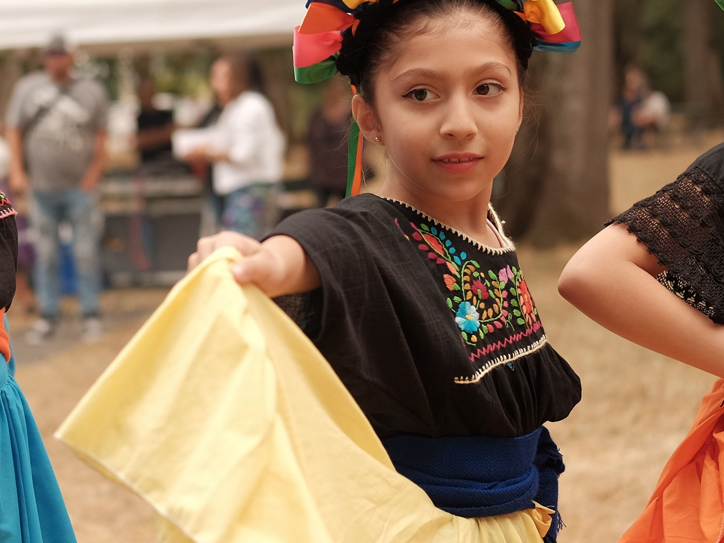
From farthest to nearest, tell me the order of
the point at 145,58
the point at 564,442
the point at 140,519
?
1. the point at 145,58
2. the point at 564,442
3. the point at 140,519

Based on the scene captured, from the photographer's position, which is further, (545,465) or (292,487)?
(545,465)

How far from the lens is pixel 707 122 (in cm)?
2550

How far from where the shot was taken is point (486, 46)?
178cm

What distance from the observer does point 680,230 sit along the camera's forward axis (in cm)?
200

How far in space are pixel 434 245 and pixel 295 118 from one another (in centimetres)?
3445

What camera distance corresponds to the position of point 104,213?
9.55 meters

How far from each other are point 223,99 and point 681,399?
12.3ft

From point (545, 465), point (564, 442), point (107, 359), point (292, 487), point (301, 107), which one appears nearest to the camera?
point (292, 487)

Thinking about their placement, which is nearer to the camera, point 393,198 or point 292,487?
point 292,487

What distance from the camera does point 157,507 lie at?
1387mm

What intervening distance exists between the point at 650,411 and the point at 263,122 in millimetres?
3368

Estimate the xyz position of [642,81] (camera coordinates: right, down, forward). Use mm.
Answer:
(5351, -3676, 25121)

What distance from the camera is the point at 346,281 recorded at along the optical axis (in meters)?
1.63

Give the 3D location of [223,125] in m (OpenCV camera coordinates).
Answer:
(-0.88, -0.93, 8.00)

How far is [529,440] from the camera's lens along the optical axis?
187 centimetres

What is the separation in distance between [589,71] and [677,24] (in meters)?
24.2

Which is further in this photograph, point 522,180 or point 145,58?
point 145,58

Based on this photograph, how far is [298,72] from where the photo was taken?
187 cm

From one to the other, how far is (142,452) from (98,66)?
807 inches

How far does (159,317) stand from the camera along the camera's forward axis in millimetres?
1500

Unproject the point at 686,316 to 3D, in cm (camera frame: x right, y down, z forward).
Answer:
(48, 7, 196)

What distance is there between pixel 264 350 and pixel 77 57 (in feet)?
43.1
